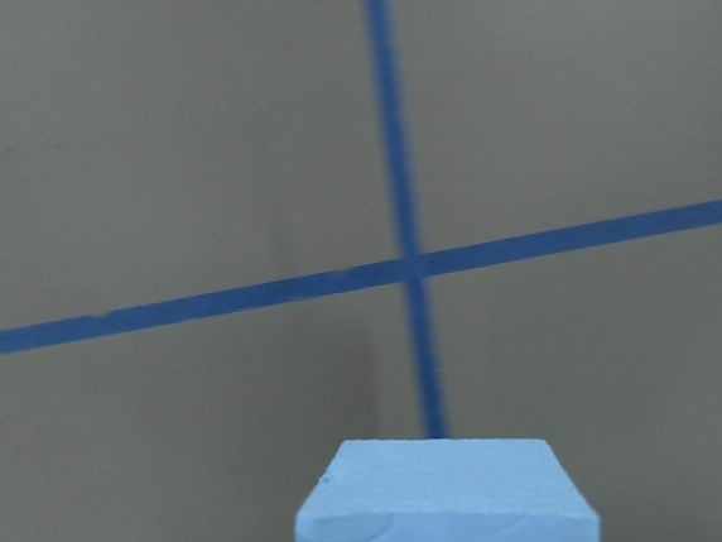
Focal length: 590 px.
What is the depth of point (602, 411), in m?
0.251
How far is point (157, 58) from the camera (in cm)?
25.6
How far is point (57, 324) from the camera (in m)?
0.252
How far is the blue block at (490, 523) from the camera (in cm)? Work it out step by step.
Actual size ≈ 6.0 cm
Opposite edges: (297, 523), (598, 523)
Size in pixels = 598 − 297 = 301 px
Depth = focal length × actual size ÷ size in pixels = 590 × 6.0 ÷ 301 = 11.8 cm
